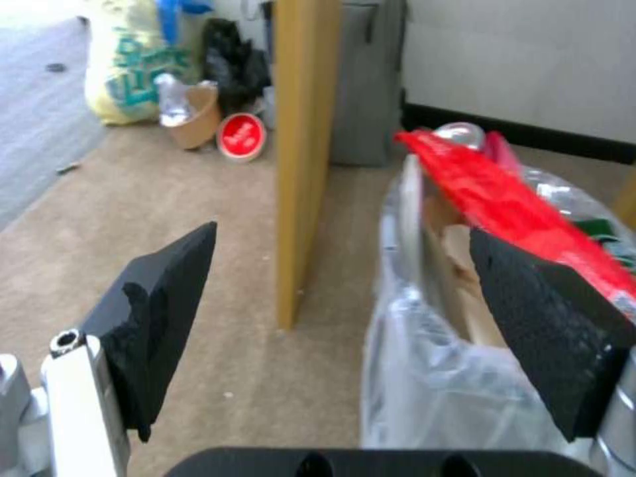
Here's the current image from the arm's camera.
The real width of the red cup at pixel (242, 136) is roughly 5.3 inches.
The distance between the lens and the brown cup at pixel (196, 122) is 35.0 inches.
Depth-wise, of the bagged bin and the red cup at pixel (242, 136), the nearer is the bagged bin.
